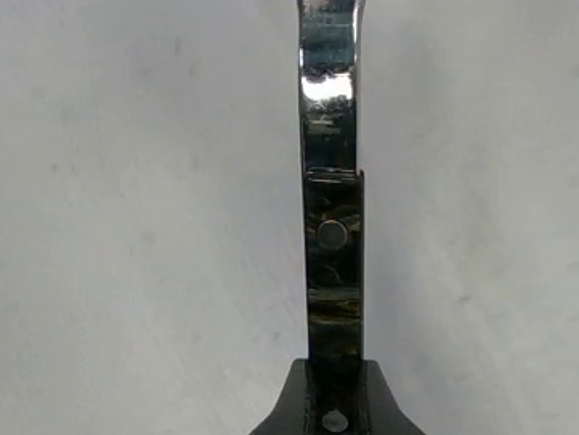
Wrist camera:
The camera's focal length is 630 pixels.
Input: Estimate the true distance between the point at x=154, y=178 and the point at x=478, y=191. Give it in inches. Number only.
Output: 4.3
Input: I need to know: is the point at x=478, y=191 nearer the camera than the point at x=292, y=387 is?
Output: No
Input: Is the gap between the camera and the point at x=512, y=140 smaller than 10 inches?
Output: Yes
Input: Find the depth of the point at x=538, y=77. Give it in inches. Number only.
Output: 7.9
Input: For this image, determine the depth of the point at x=554, y=215. Give it in inches. Number only.
Output: 7.9
Input: Say whether the point at x=387, y=108 is located less than 20 inches from the camera that shot this.
Output: Yes
Input: What is the depth value of the point at x=154, y=178 (inches)? Number only.
Output: 8.7
